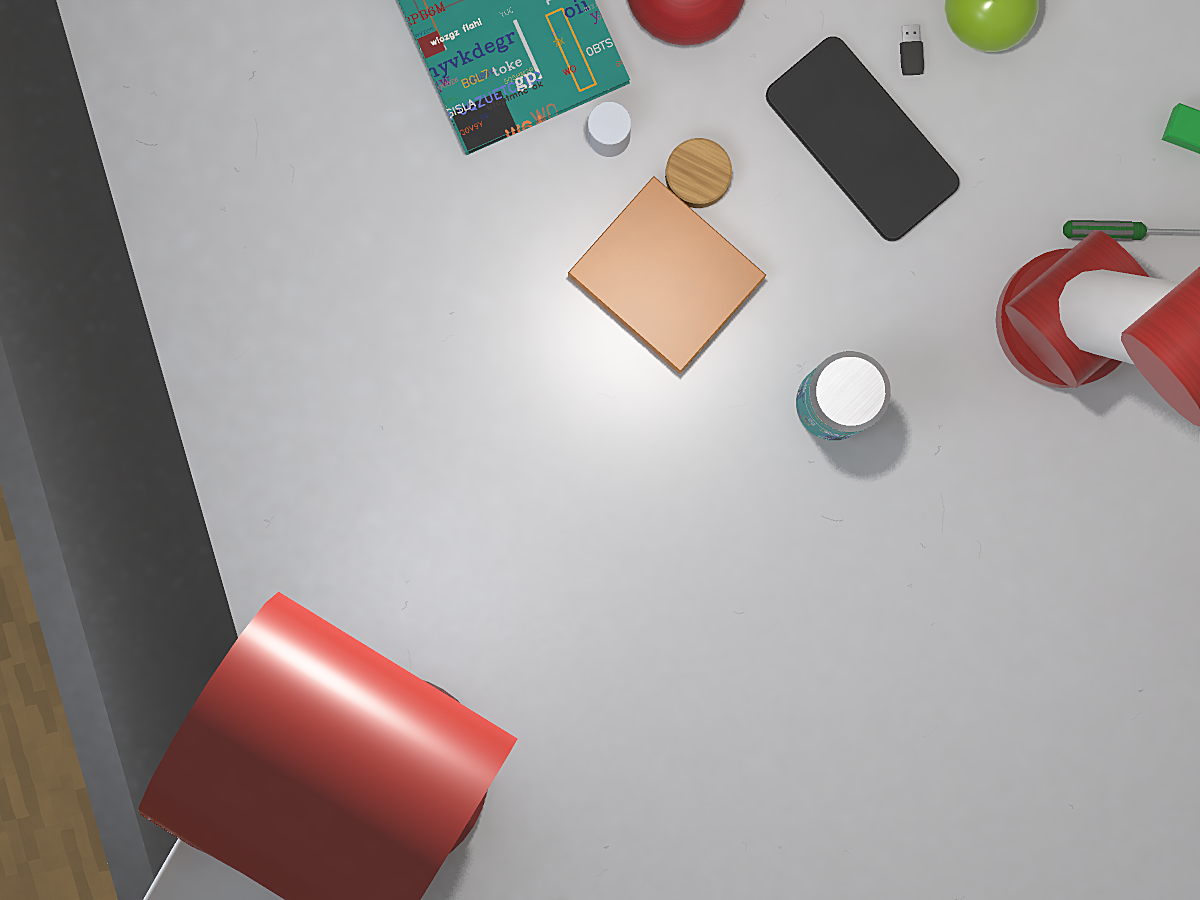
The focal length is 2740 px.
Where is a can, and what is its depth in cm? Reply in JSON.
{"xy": [843, 396], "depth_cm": 178.4}
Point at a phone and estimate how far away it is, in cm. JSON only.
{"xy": [862, 138], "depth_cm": 191.8}
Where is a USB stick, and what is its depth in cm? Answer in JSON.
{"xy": [911, 51], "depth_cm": 191.9}
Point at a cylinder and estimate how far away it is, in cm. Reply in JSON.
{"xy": [609, 129], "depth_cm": 186.7}
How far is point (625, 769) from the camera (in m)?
1.908
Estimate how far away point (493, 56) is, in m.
1.913
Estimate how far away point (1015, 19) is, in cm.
187.5
